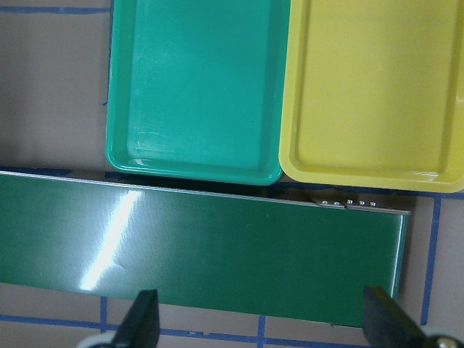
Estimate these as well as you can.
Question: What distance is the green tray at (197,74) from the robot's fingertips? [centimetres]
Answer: The fingertips are 39 centimetres from the green tray at (197,74).

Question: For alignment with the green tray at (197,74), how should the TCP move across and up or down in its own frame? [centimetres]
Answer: In the end effector's frame, pointing the fingers straight at the green tray at (197,74) calls for a shift of 6 centimetres left and 16 centimetres up.

